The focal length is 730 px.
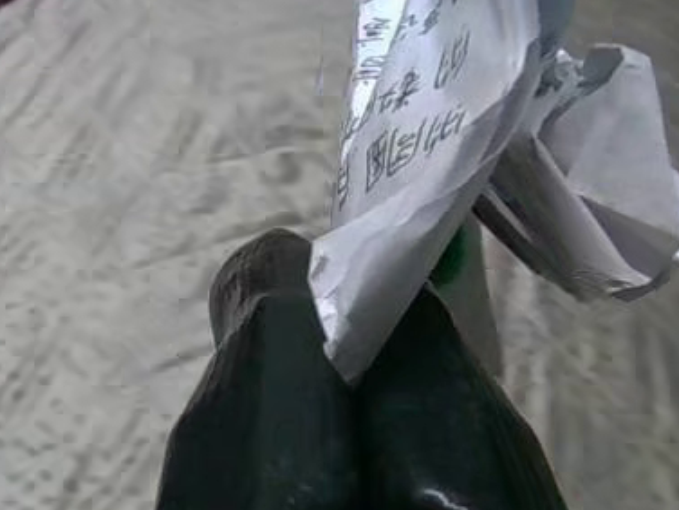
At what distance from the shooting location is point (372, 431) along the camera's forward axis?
62mm

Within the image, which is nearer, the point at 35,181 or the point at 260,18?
the point at 35,181

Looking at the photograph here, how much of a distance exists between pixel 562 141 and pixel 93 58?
0.712 m

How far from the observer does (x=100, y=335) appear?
48.6 cm

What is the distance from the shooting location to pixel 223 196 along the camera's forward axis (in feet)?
1.993

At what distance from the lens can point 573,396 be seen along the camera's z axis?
53.2 centimetres

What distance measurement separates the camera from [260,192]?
62.1 centimetres

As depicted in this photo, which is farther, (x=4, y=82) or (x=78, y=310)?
(x=4, y=82)

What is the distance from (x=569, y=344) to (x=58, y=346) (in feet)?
1.211

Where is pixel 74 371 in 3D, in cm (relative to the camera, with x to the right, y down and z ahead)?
(-17.2, 7.6, 46.2)

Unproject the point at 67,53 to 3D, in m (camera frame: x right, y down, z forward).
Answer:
(-0.277, -0.205, 0.715)

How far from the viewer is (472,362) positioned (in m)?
0.068

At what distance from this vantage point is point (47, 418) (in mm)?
436

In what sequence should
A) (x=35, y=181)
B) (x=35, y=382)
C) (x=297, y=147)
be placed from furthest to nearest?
1. (x=297, y=147)
2. (x=35, y=181)
3. (x=35, y=382)

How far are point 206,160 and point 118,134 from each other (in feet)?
0.281

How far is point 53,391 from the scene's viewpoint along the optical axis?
44.9 centimetres

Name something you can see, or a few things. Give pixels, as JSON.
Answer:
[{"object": "crumpled white paper", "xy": [454, 105]}]

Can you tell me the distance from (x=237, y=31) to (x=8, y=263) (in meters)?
0.406
